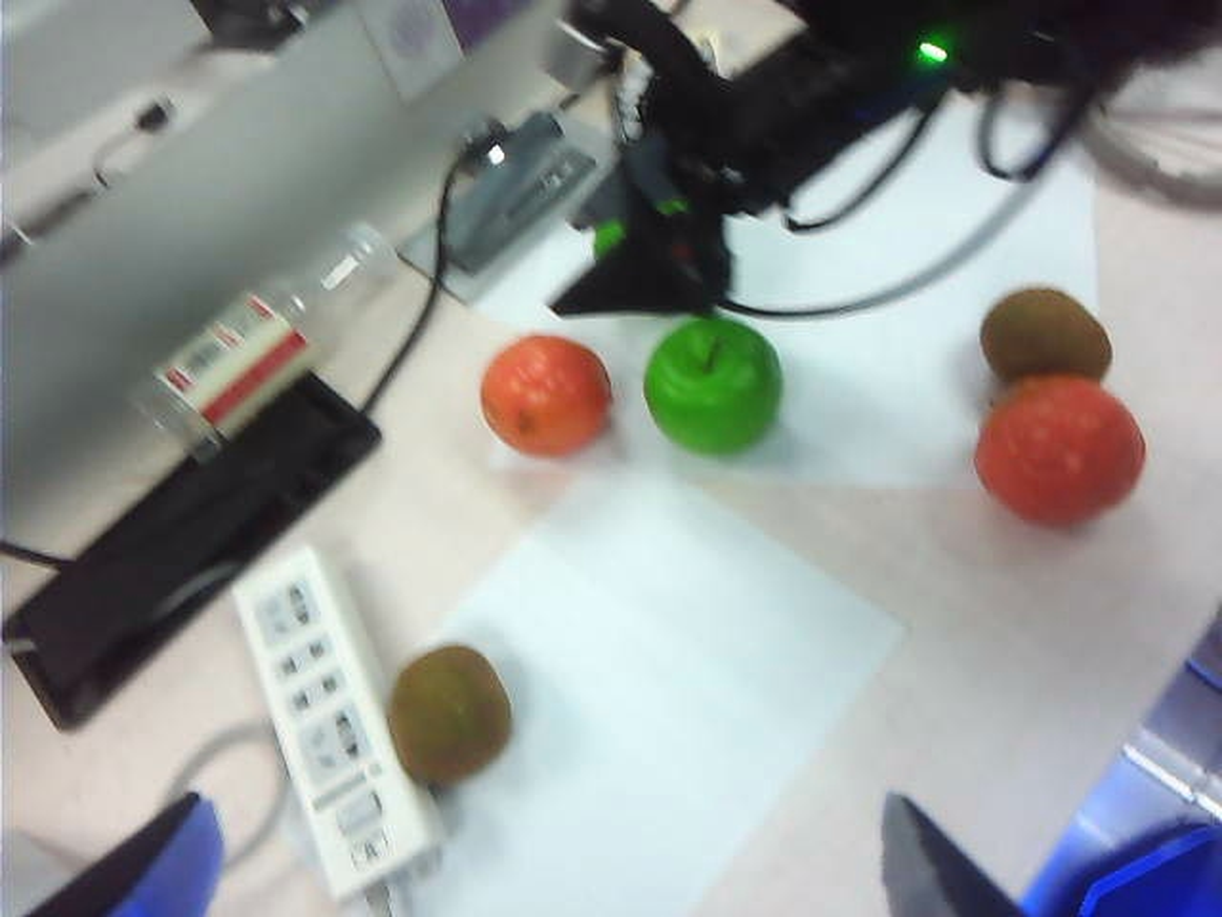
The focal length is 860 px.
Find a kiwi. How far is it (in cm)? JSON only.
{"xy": [451, 711], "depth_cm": 43.3}
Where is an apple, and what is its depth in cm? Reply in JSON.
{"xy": [715, 384], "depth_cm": 47.4}
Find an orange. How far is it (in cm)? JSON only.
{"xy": [1060, 447], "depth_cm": 41.4}
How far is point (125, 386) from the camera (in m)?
0.603
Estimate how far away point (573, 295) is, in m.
0.413
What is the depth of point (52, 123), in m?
0.600
